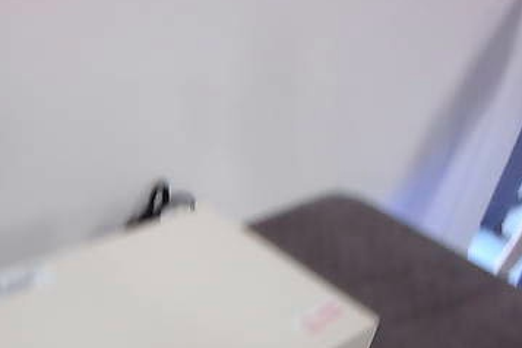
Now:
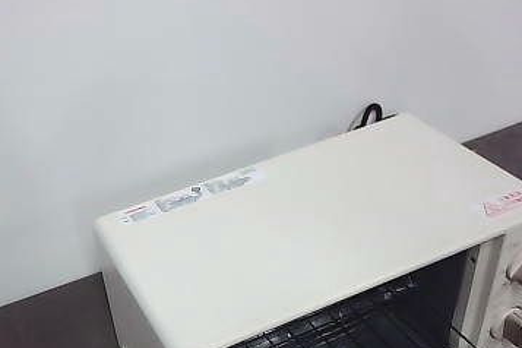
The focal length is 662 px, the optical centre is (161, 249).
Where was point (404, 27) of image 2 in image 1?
[192, 107]
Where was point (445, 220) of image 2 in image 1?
[265, 338]
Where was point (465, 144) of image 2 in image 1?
[244, 226]
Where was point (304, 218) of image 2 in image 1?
[107, 337]
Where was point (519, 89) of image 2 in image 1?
[290, 176]
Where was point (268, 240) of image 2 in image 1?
out of view
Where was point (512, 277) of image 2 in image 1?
out of view
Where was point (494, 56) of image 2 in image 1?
[271, 142]
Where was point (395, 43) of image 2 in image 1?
[183, 122]
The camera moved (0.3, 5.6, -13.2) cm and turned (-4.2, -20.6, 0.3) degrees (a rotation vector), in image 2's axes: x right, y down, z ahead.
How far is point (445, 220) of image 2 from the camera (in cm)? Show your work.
Match in image 1: (265, 338)
Lens distortion: small
Corrected for the turn = (265, 338) rotated by (4.2, 20.6, -0.3) degrees = (534, 296)
Disparity in x = 534 - 445 = 89 px
Pixels from centre = 534 - 161 = 373 px
Depth = (focal length × move right - pixels from centre × move ahead) / disparity = (662 × 0.3 - 373 × (-13.2)) / 89 = (198.6 - (-4923.6)) / 89 = 5122.2 / 89 = 57.6 cm
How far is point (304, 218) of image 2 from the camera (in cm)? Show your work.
Match in image 1: (107, 337)
Lens distortion: small
Corrected for the turn = (107, 337) rotated by (4.2, 20.6, -0.3) degrees = (350, 289)
Disparity in y = 289 - 218 = 71 px
Pixels from centre = 289 - 249 = 40 px
Depth = (focal length × move down - pixels from centre × move ahead) / disparity = (662 × 5.6 - 40 × (-13.2)) / 71 = (3707.2 - (-528)) / 71 = 4235.2 / 71 = 59.7 cm
